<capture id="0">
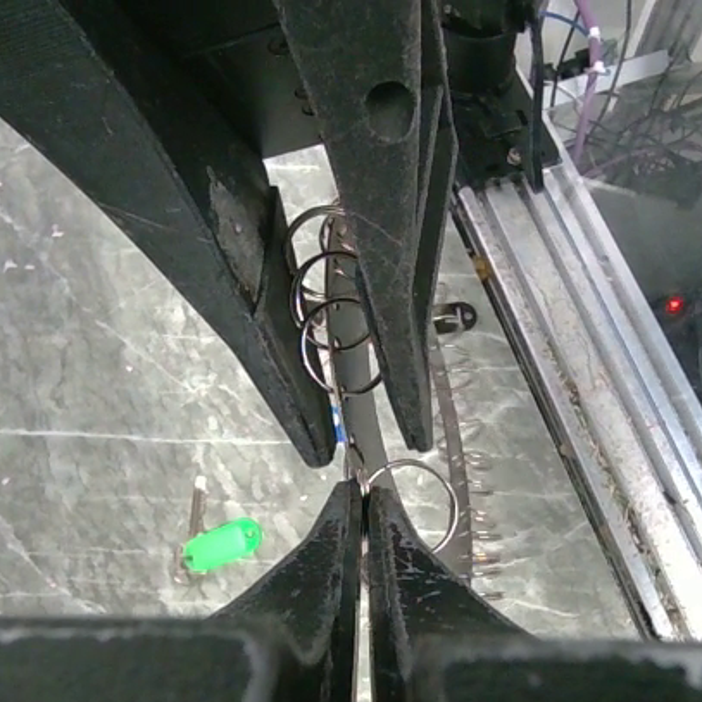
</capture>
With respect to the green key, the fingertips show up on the right side of the frame.
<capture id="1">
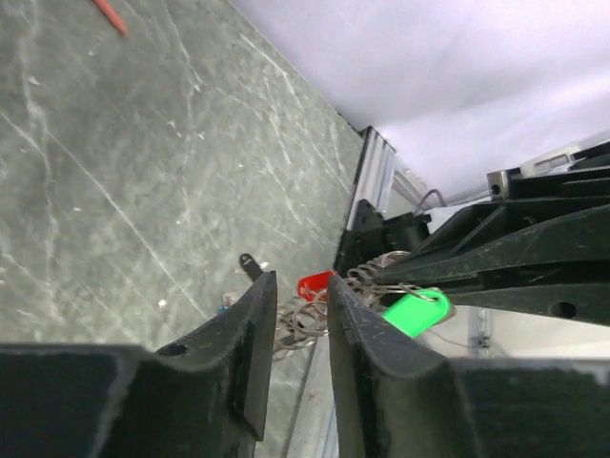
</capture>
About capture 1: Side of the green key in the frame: right.
